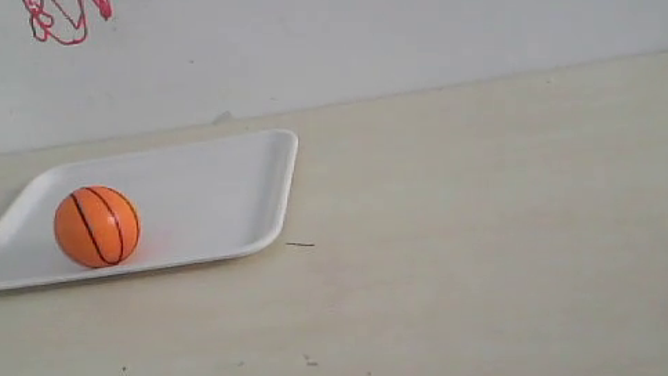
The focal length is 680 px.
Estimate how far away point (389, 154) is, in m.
0.573
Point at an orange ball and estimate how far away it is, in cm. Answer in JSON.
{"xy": [97, 226], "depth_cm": 47.4}
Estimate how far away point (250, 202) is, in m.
0.549
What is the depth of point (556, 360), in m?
0.353
